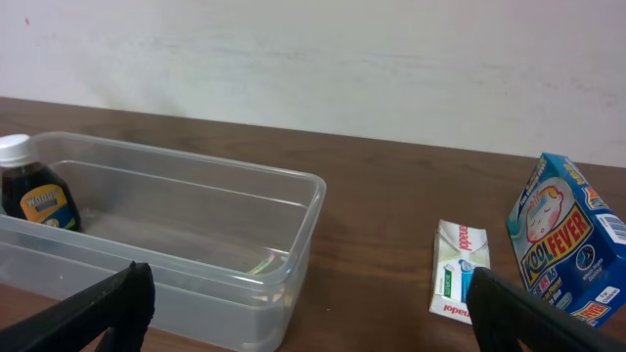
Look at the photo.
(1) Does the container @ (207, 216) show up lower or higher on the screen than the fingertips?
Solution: higher
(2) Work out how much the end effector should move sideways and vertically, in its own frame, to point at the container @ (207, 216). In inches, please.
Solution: 4.5 inches left, 4.6 inches down
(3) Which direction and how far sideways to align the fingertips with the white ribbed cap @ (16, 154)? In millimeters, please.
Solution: 262 millimeters left
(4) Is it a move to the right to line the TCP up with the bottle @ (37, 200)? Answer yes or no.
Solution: no
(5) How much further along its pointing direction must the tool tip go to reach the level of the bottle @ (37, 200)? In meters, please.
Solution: approx. 0.186 meters
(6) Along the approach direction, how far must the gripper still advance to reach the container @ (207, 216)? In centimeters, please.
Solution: approx. 22.7 centimeters
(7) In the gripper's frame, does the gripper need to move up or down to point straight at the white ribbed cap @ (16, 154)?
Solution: down
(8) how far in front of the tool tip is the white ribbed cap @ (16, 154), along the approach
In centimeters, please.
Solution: approx. 18.7 centimeters
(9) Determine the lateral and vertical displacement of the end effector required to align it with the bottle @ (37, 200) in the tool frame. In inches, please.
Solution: 10.2 inches left, 2.9 inches down
